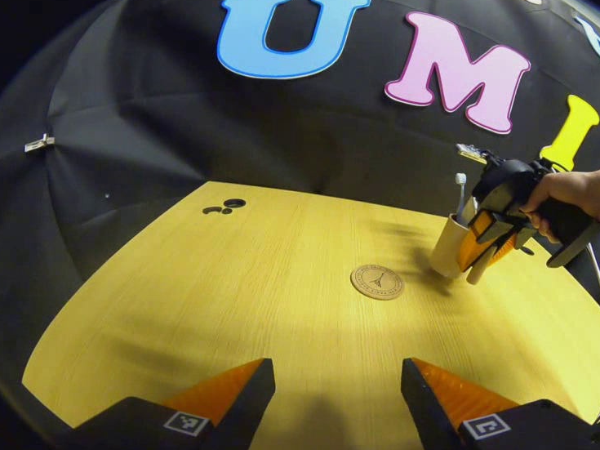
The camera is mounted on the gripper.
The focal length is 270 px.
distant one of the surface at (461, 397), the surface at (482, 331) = surface at (482, 331)
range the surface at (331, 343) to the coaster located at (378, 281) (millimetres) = 155
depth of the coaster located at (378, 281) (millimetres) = 388
